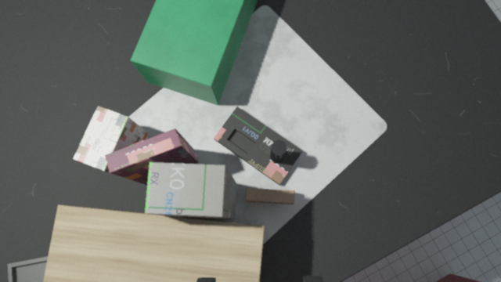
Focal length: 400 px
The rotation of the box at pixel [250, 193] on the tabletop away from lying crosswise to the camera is 3°.
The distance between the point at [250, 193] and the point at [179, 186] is 158 mm.
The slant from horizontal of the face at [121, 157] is 0°.
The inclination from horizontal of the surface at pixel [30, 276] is 0°.
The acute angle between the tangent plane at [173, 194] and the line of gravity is 90°.
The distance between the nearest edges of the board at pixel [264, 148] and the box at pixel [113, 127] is 91 mm.
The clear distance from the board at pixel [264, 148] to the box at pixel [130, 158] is 31 mm.
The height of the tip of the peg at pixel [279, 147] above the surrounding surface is 64 mm.
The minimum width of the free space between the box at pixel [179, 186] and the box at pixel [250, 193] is 14 mm.
